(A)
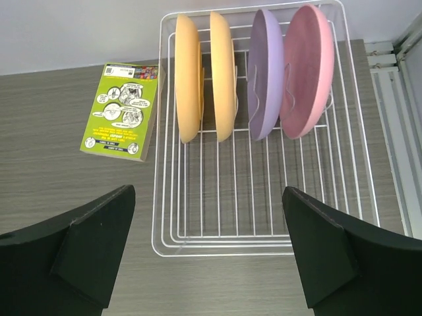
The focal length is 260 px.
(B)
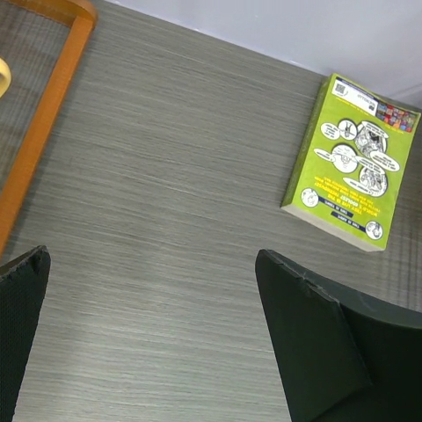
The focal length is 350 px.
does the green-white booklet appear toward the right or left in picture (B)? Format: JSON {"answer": "right"}
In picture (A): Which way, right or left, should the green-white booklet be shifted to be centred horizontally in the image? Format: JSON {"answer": "right"}
